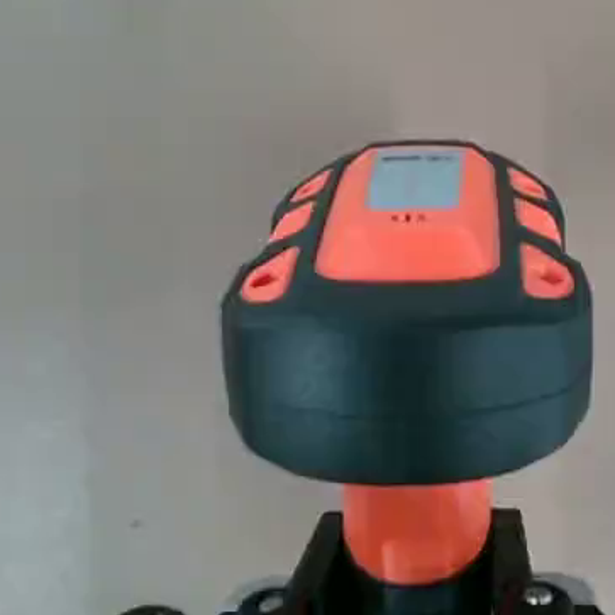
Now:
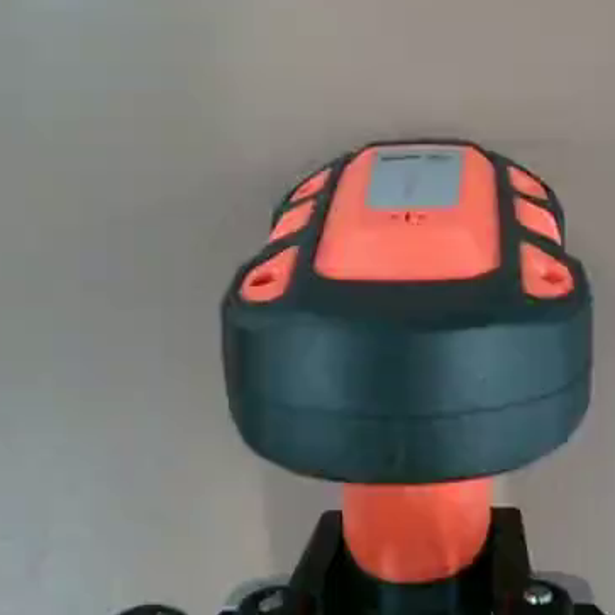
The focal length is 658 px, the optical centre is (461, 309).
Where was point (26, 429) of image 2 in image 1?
[157, 379]
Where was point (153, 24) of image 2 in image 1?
[252, 71]
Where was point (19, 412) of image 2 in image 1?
[152, 366]
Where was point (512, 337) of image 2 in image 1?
moved
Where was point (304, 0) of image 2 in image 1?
[368, 54]
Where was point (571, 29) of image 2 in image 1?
[573, 78]
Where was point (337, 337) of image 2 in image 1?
moved
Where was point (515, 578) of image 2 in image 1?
on the gripper
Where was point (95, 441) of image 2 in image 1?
[209, 388]
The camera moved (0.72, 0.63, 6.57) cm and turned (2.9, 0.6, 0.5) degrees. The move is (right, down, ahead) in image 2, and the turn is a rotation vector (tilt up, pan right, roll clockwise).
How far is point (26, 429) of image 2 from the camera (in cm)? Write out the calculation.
In image 1: (157, 379)
Lens distortion: small
Without the rotation = (157, 379) rotated by (-2.9, -0.6, -0.5) degrees = (147, 416)
Disparity in x = 147 - 26 = 121 px
Pixels from centre = 147 - 461 = -314 px
Depth = (focal length × move right - pixels from centre × move ahead) / disparity = (658 × 0.72 - (-314) × 6.57) / 121 = (473.76 - (-2062.98)) / 121 = 2536.74 / 121 = 21.0 cm
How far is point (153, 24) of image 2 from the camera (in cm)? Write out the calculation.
In image 1: (252, 71)
Lens distortion: small
Without the rotation = (252, 71) rotated by (-2.9, -0.6, -0.5) degrees = (246, 109)
Disparity in x = 246 - 153 = 93 px
Pixels from centre = 246 - 461 = -215 px
Depth = (focal length × move right - pixels from centre × move ahead) / disparity = (658 × 0.72 - (-215) × 6.57) / 93 = (473.76 - (-1412.55)) / 93 = 1886.31 / 93 = 20.3 cm
